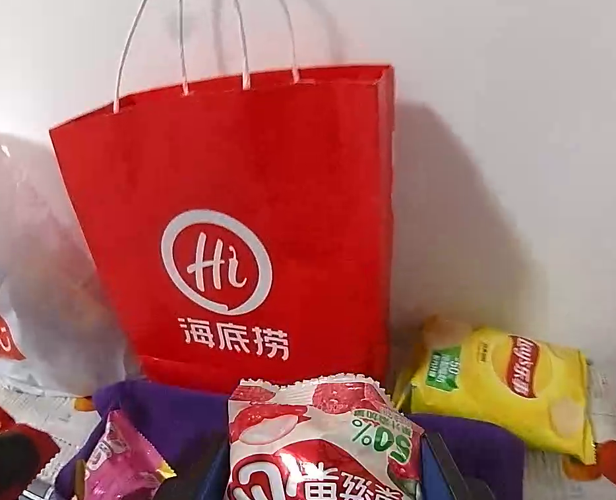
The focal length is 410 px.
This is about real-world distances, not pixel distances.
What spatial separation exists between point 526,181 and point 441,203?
0.255 ft

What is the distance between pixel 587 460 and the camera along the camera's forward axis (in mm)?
246

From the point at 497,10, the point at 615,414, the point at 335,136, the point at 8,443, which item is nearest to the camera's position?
the point at 8,443

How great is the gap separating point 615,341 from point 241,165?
0.413m

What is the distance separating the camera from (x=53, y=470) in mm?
287

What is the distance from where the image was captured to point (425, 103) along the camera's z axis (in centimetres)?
29.7

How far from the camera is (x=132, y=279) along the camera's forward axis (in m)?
0.300

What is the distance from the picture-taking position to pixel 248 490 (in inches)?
3.40

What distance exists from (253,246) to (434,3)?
226 millimetres

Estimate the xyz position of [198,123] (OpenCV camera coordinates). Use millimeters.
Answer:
(-61, -74, 218)

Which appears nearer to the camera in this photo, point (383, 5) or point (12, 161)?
point (383, 5)

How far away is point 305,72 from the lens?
28.6cm

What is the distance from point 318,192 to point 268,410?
0.457 feet

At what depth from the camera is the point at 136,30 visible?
300 mm

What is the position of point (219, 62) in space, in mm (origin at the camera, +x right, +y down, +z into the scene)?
(-74, -161, 311)

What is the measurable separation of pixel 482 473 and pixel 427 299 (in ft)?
0.582

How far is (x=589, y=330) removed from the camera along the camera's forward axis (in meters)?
0.348

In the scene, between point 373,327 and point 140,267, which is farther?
point 140,267

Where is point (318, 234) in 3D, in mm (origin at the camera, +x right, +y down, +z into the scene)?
(6, -9, 237)

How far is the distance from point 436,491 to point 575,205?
31.7 cm

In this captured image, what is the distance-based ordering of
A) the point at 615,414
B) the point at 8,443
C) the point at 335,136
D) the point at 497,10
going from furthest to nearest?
the point at 615,414 > the point at 497,10 > the point at 335,136 > the point at 8,443

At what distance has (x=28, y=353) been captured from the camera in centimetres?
31.4

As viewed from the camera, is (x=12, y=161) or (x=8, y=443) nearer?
(x=8, y=443)
